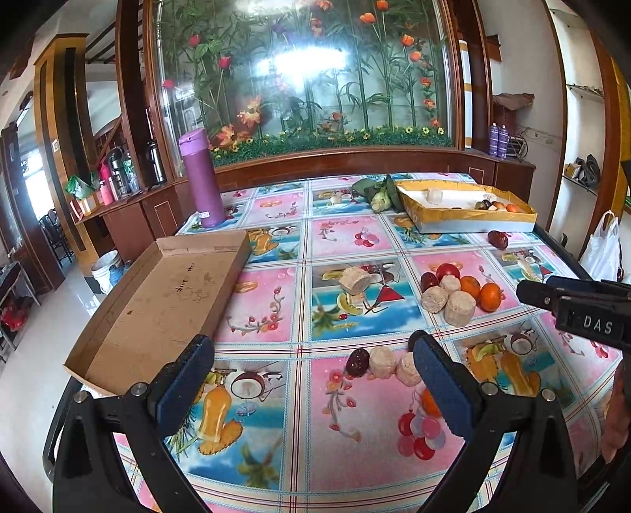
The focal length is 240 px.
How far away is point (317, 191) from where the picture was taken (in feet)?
1.89

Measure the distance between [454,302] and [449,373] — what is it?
174 millimetres

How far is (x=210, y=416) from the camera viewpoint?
174 millimetres

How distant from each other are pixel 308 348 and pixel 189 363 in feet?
0.53

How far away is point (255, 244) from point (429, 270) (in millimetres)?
285

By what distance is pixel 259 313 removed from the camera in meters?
0.28

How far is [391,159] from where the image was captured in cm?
123.1

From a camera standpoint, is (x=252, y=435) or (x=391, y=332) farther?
(x=391, y=332)

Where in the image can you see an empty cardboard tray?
[165,300]

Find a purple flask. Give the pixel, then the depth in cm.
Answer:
(201, 177), 45.0 cm

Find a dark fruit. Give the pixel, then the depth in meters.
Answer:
(357, 362), 0.195 meters

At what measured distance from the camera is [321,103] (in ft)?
3.73

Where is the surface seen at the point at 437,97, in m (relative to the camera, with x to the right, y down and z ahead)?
(0.753, -1.030, 1.080)

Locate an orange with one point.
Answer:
(430, 402)

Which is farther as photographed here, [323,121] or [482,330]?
[323,121]

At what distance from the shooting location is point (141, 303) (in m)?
0.30

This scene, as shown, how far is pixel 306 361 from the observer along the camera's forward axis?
22.0 cm

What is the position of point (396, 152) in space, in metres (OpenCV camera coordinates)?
(0.462, -0.636, 1.203)

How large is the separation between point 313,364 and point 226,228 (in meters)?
0.38

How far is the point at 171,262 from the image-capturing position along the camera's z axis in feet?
1.28

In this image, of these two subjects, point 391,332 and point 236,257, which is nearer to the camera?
point 391,332
